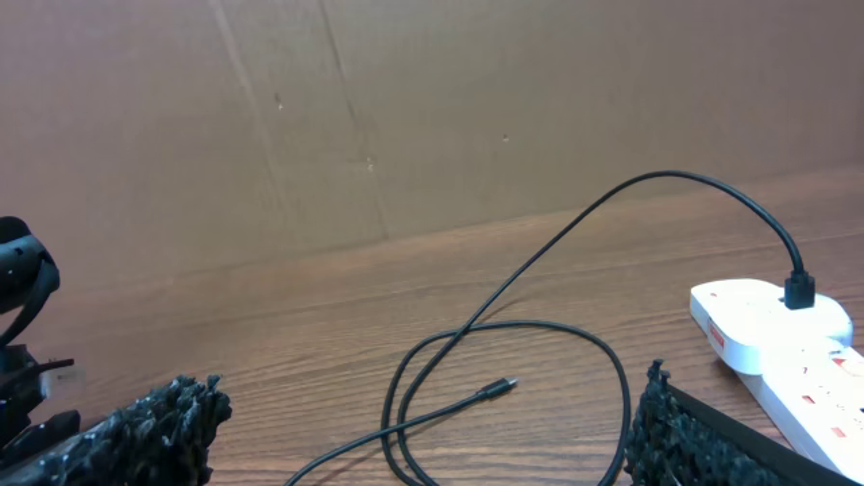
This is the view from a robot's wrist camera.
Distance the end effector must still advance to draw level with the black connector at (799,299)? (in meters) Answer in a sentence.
The fingertips would draw level with the black connector at (799,299) after a forward move of 0.153 meters.
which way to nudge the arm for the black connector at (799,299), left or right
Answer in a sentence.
Measured against the claw, the black connector at (799,299) lies right.
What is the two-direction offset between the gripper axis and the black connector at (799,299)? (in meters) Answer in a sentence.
The sideways and vertical offset from the gripper's axis to the black connector at (799,299) is 0.222 meters to the right and 0.069 meters down.
